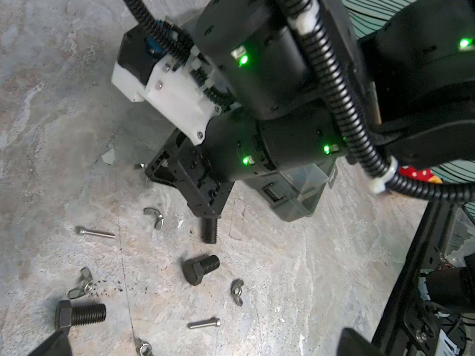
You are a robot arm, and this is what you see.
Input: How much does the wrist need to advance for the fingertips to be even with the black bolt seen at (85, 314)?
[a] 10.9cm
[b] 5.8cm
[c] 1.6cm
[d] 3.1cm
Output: [a] 10.9cm
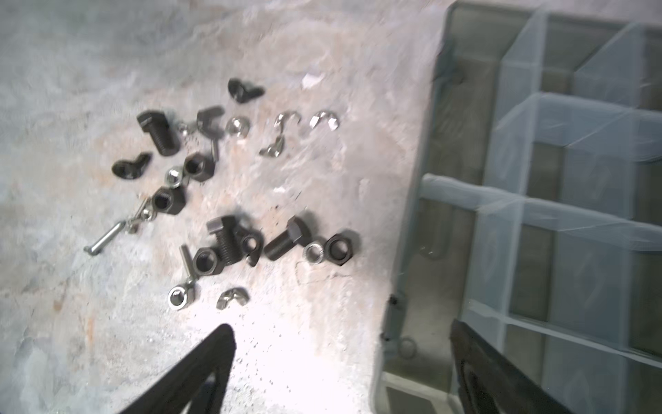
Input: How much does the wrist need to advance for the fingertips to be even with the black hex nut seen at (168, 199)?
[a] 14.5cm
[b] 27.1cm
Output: [a] 14.5cm
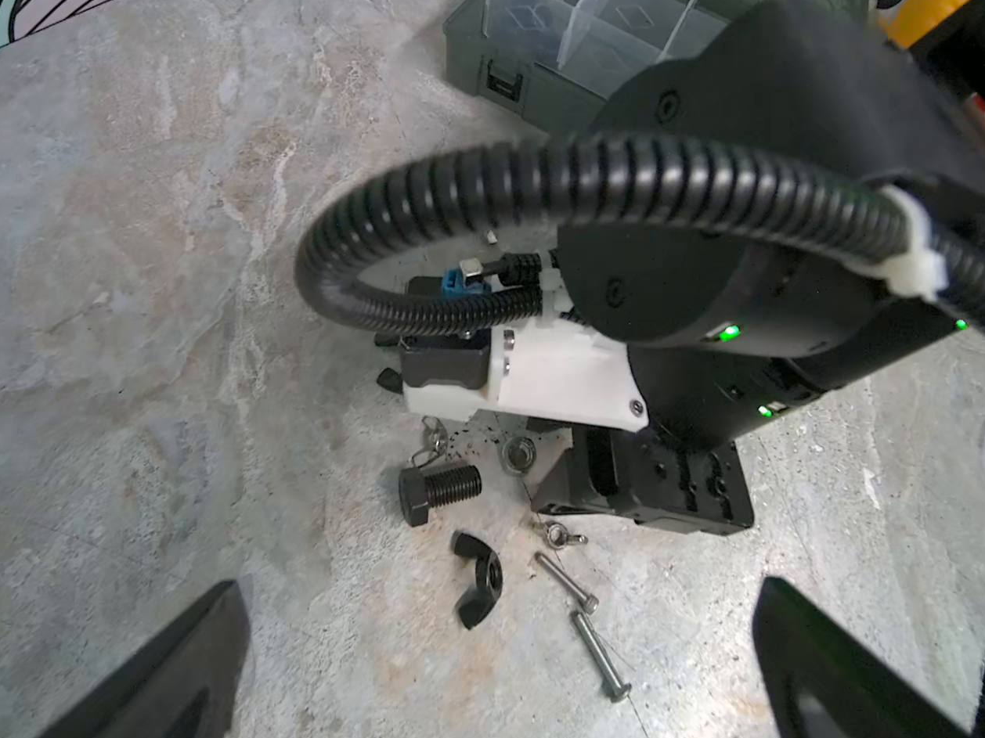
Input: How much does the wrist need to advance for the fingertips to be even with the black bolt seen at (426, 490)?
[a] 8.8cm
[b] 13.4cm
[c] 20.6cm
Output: [b] 13.4cm
